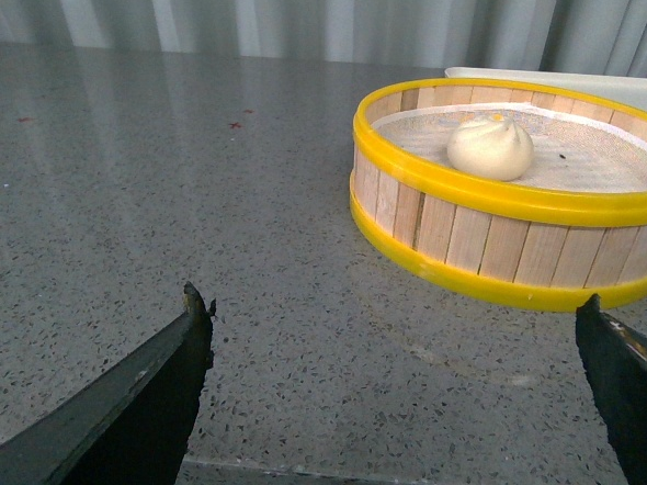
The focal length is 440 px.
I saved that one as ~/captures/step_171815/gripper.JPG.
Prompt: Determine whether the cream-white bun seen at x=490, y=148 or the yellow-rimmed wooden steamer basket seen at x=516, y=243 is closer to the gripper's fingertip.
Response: the yellow-rimmed wooden steamer basket

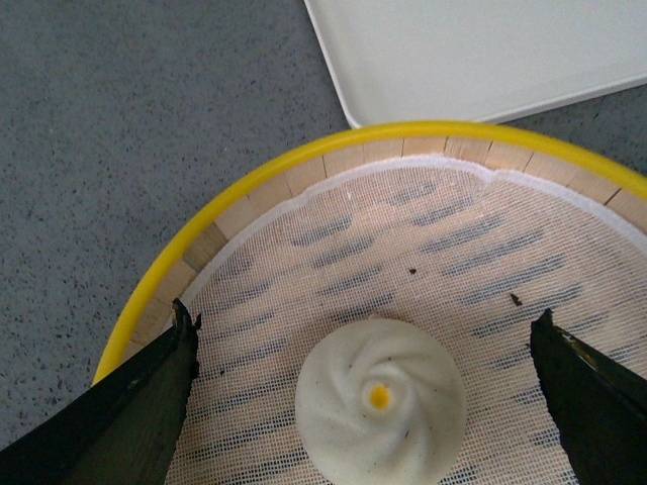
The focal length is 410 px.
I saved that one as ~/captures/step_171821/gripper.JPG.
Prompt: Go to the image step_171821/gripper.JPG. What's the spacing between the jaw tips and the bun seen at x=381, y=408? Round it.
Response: 3cm

